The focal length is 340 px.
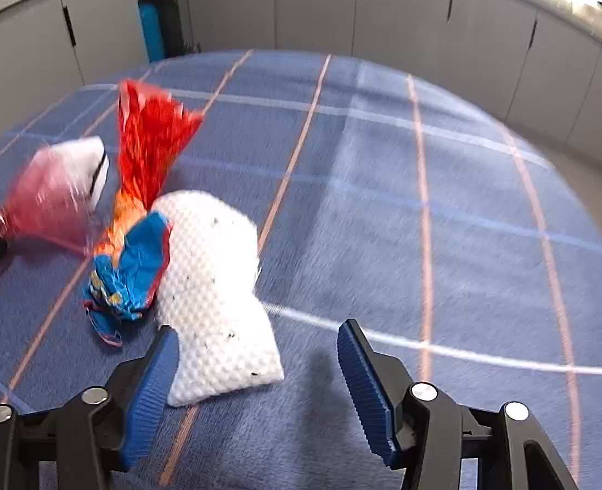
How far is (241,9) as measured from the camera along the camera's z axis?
4.453 feet

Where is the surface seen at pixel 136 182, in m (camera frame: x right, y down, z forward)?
(-0.090, -0.035, 0.170)

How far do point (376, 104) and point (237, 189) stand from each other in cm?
15.9

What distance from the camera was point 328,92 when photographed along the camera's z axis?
288 mm

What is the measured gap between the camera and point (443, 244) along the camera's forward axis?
0.18 meters

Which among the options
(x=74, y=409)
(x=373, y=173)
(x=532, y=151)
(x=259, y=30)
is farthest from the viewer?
(x=259, y=30)

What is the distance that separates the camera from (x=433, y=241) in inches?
7.18

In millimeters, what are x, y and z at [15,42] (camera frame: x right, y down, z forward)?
(-766, -578, 557)

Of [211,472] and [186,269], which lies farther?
[186,269]

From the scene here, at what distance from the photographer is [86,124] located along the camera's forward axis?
24.5 cm

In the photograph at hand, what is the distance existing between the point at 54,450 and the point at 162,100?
17.4 centimetres

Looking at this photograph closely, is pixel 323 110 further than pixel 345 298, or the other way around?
pixel 323 110

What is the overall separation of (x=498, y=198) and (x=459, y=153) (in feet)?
0.17

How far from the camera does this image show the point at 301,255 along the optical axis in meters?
0.17

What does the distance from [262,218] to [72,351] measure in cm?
12.3

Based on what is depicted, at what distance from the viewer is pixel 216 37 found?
58.79 inches

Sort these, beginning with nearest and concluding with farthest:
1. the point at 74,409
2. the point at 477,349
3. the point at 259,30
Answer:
the point at 74,409 → the point at 477,349 → the point at 259,30

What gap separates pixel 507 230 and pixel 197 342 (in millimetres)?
192

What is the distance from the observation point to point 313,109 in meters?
0.27

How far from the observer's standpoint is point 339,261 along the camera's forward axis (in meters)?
0.17

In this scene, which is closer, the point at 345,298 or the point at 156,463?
the point at 156,463

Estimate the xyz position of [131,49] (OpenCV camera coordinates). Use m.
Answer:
(-0.656, -0.800, 1.076)

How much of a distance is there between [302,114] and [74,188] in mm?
181
